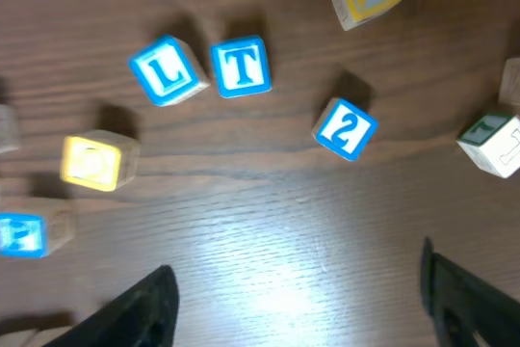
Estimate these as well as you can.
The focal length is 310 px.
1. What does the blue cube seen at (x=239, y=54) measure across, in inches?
Roughly 1.2 in.
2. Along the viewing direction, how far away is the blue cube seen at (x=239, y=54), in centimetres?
Roughly 17.8 cm from the viewpoint.
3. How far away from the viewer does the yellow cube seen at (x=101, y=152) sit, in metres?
I'd estimate 0.188 m.
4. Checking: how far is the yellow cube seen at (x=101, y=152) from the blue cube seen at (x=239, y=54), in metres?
Around 0.102 m, point to point.
